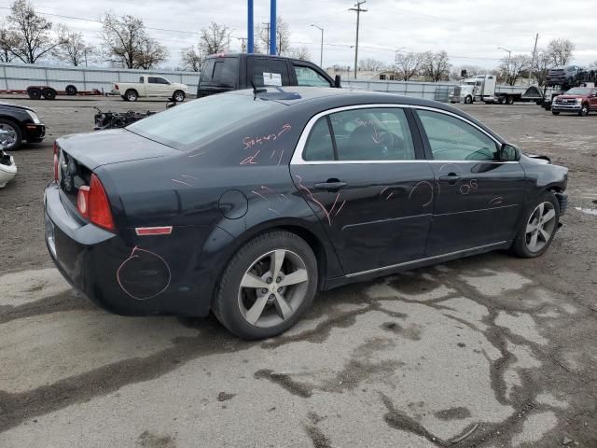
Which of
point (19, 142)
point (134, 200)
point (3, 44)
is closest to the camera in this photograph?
point (134, 200)

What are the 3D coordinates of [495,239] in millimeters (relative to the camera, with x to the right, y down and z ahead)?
(1810, 141, 4480)

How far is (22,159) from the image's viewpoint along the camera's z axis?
9398 millimetres

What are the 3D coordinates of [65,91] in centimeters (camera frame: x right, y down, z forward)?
(-1750, -1000, 3672)

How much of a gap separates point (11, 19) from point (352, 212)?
226 ft

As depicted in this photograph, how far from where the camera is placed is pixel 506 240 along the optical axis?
4613mm

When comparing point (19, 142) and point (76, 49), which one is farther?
point (76, 49)

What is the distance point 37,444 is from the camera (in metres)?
2.28

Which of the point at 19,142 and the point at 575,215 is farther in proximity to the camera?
the point at 19,142

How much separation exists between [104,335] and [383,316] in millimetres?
1964

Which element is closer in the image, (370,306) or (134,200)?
(134,200)

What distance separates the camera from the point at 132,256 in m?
2.64

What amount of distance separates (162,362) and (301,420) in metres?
0.98

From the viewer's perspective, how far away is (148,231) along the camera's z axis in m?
2.64

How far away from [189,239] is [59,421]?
1.12m

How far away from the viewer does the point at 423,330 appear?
344 cm

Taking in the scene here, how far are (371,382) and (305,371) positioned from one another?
0.39 metres

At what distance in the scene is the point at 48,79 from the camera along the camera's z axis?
124 feet

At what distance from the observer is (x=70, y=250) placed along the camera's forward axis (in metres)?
2.77

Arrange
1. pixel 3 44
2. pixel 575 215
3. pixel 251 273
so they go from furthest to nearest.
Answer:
pixel 3 44, pixel 575 215, pixel 251 273

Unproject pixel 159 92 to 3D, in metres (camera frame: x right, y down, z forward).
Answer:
(-9.74, -9.15, 34.09)

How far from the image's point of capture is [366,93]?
3.69 metres

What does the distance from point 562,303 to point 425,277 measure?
3.61ft
